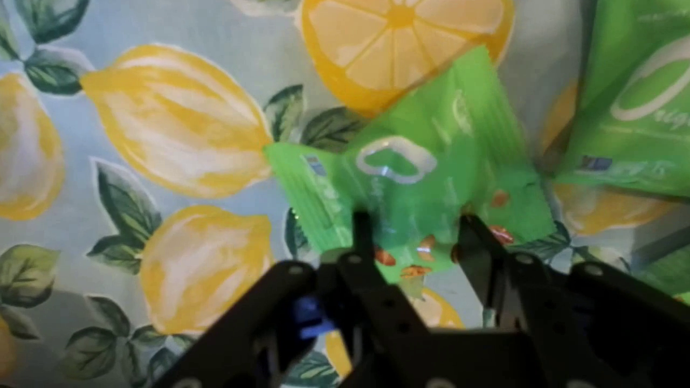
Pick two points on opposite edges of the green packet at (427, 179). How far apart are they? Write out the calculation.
Actual size: about 9.9 cm
Endpoints: (306, 237), (521, 136)
Size in pixels = sqrt((521 - 306)^2 + (237 - 136)^2) = 238 px
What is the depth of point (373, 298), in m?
0.10
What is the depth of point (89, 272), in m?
0.22
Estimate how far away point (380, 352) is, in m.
0.08
